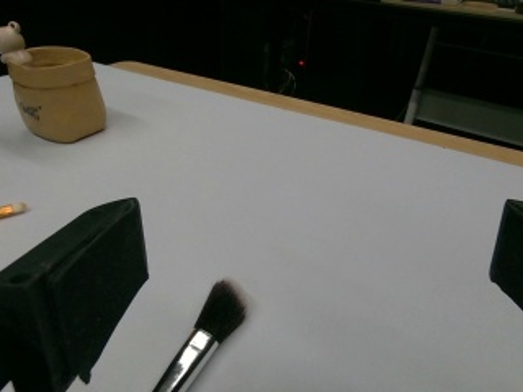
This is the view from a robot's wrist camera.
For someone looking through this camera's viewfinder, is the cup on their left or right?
left
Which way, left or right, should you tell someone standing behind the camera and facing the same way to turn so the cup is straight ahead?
left
